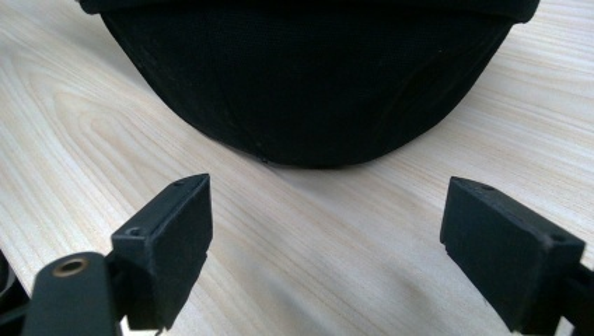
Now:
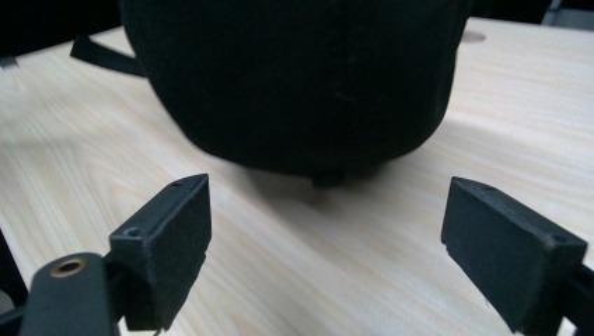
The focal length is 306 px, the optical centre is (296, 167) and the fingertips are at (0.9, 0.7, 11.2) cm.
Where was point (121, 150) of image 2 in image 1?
[66, 57]
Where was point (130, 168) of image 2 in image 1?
[78, 75]
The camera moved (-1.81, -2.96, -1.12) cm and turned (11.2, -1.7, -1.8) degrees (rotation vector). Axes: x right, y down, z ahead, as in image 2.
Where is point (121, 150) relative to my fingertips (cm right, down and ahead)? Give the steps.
In image 1: (66, 57)
Lens distortion: small
Without the rotation = (66, 57) rotated by (-11.2, 1.7, 1.8) degrees = (93, 116)
Shift in y = 116 - 150 = -34 px
Pixels from centre = 116 - 167 = -51 px
Depth = (focal length * move down - pixels from centre * move ahead) / shift = (306 * (-2.96) - (-51) * (-1.12)) / (-34) = (-905.76 - 57.12) / (-34) = -962.88 / (-34) = 28.3 cm
Right of the camera ~ -16.4 cm
Down from the camera ~ -1.6 cm
Offset = (right, down, depth) - fingertips = (-16.4, -1.6, 28.3) - (0.9, 0.7, 11.2) = (-17.3, -2.3, 17.1) cm
Between the fingers? no
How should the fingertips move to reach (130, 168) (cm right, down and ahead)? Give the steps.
In image 1: (78, 75)
Lens distortion: small
Without the rotation = (78, 75) rotated by (-11.2, 1.7, 1.8) degrees = (101, 132)
Shift in y = 132 - 168 = -36 px
Pixels from centre = 132 - 167 = -35 px
Depth = (focal length * move down - pixels from centre * move ahead) / shift = (306 * (-2.96) - (-35) * (-1.12)) / (-36) = (-905.76 - 39.2) / (-36) = -944.96 / (-36) = 26.2 cm
Right of the camera = (x - centre x) * depth / focal length = (130 - 296) * 26.2 / 306 = -14.2 cm
Down from the camera = (y - centre y) * depth / focal length = (168 - 167) * 26.2 / 306 = 0.1 cm
Offset = (right, down, depth) - fingertips = (-14.2, 0.1, 26.2) - (0.9, 0.7, 11.2) = (-15.1, -0.6, 15.0) cm
Between the fingers? no
